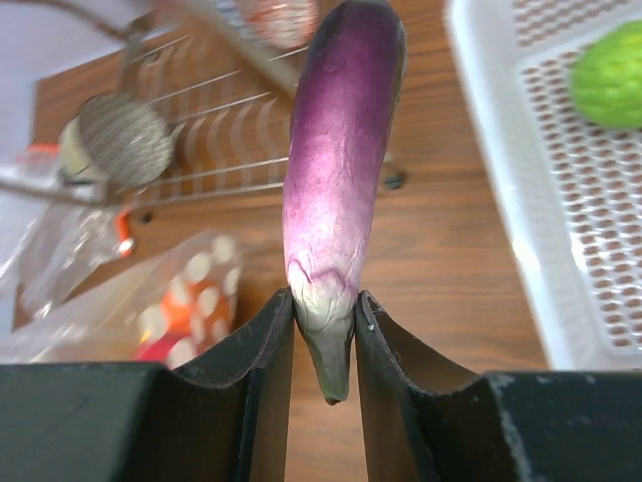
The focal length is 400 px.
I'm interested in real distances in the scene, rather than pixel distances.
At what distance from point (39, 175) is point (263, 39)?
1.635 ft

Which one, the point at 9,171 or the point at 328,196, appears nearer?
the point at 328,196

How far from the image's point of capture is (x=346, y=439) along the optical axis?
41.6 centimetres

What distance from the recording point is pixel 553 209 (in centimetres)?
33.1

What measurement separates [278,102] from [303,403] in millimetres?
360

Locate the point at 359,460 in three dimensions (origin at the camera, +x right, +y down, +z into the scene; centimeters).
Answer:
(3.2, 22.1, 40.8)

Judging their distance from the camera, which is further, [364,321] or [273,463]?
[364,321]

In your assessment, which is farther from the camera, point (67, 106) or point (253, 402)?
point (67, 106)

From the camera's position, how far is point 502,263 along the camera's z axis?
1.187 feet

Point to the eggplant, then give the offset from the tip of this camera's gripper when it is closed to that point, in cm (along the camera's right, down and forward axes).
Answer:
(336, 151), offset (0.4, -5.0, -1.7)

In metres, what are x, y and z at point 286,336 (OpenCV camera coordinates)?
(-0.011, 0.024, 0.105)

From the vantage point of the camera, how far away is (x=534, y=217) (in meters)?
0.28

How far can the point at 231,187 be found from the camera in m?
0.52

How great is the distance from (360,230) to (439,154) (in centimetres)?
29.4

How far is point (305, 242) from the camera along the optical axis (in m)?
0.13

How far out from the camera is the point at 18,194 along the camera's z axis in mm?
437

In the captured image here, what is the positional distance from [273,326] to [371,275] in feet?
1.06

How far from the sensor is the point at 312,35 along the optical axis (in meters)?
0.43
